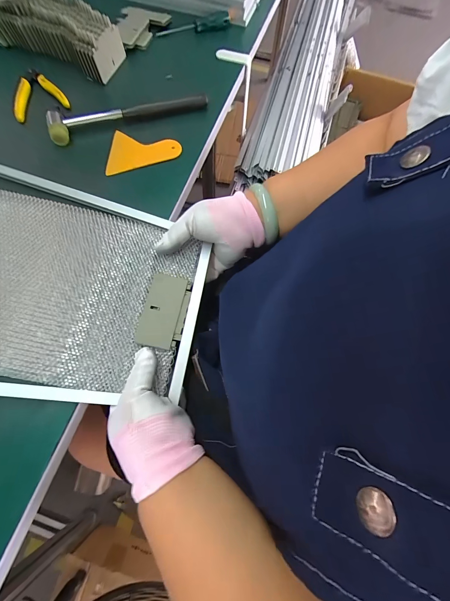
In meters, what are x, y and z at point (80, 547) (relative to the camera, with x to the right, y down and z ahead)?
(-0.366, 0.626, 0.698)

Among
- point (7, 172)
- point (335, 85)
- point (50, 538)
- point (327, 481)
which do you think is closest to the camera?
point (327, 481)

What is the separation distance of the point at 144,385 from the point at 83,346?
0.282ft

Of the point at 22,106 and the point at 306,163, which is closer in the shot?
the point at 306,163

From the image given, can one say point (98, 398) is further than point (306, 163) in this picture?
No

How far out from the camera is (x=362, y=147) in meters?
0.295

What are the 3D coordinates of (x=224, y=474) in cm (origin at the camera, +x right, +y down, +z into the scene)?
(-0.1, 15.3, 24.1)

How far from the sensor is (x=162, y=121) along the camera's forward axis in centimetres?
43.2

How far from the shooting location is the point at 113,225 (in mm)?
338

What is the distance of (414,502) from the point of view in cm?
9.4

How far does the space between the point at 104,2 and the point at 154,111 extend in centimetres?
39.6

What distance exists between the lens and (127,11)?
49.8cm

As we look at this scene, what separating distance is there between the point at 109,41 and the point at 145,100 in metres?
0.112

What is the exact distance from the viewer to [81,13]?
0.425 metres

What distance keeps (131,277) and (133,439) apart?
0.175 meters

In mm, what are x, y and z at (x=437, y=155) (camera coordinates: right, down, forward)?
(111, -76, 143)

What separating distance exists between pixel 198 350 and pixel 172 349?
3.0cm

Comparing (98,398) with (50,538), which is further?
(50,538)

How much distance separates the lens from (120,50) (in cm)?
46.0

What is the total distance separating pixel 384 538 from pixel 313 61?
2.931 feet

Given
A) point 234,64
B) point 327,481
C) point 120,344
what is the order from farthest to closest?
point 234,64, point 120,344, point 327,481

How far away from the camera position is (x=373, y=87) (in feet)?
2.798

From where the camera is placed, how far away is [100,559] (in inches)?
26.43
